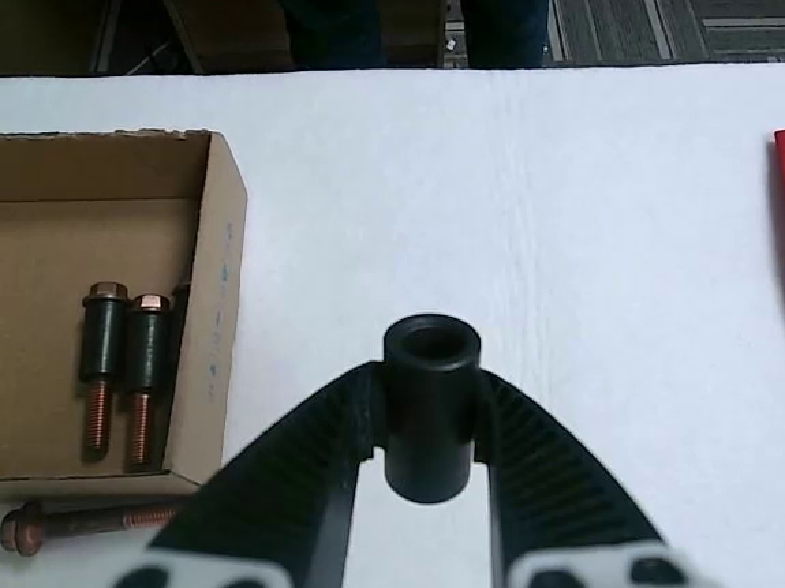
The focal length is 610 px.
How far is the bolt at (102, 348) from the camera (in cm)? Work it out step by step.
Physical size ≈ 7.8 cm
Edge pixels: (98, 456), (106, 283)
Apparent size = √((106 - 98)² + (456 - 283)²) = 173 px
Distance = focal length × physical size / apparent size = 610 × 7.8 / 173 = 27.5 cm
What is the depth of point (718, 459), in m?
0.280
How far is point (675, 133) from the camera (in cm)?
35.9
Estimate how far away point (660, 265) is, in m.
0.322
